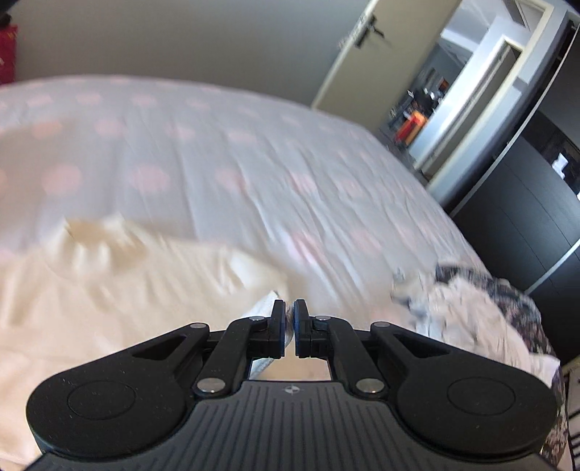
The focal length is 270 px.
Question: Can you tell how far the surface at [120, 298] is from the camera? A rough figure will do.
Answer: Approx. 10 inches.

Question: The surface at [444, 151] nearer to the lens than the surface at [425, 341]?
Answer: Nope.

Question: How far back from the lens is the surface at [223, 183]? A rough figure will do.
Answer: Approx. 18 inches.

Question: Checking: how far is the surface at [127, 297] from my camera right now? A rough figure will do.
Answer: Approx. 10 inches.

